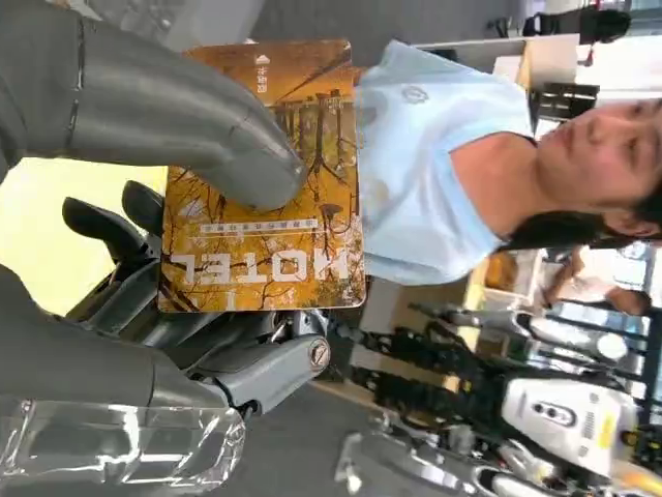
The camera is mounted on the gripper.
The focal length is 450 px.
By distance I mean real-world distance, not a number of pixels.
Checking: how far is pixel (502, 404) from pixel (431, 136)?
1.266 m

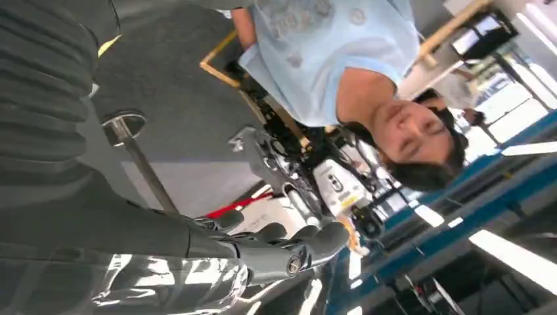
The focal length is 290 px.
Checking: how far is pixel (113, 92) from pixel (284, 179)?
1.226 m

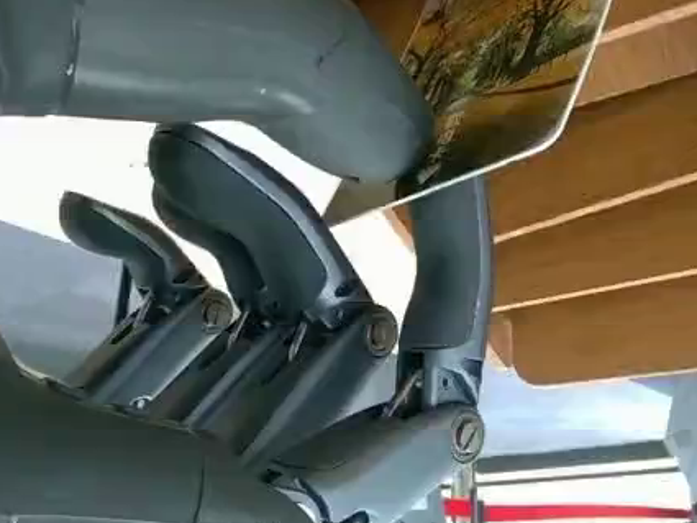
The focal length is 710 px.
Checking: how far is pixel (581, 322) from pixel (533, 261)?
0.032 m

